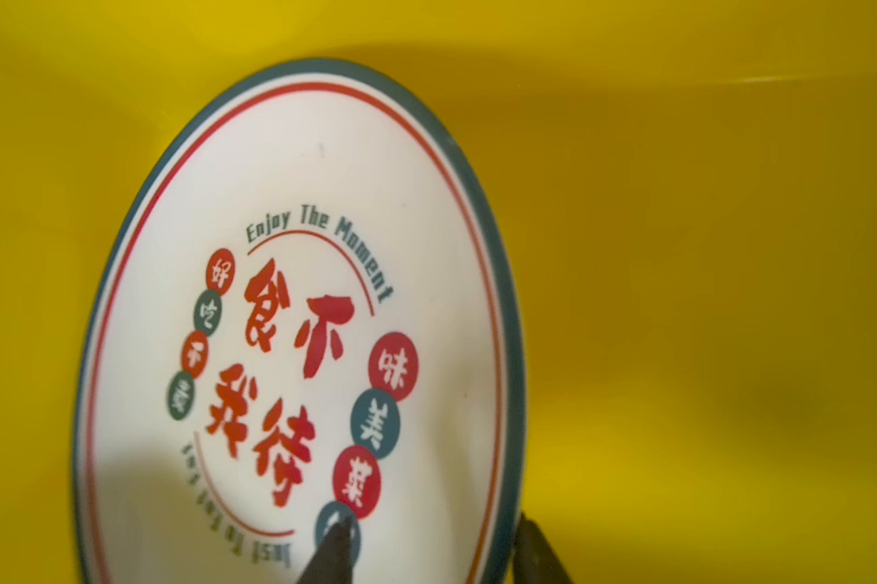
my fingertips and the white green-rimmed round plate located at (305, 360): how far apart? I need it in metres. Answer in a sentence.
The white green-rimmed round plate located at (305, 360) lies roughly 0.068 meters from the fingertips.

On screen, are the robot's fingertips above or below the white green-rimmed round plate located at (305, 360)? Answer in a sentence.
The robot's fingertips appear below the white green-rimmed round plate located at (305, 360) in the photo.

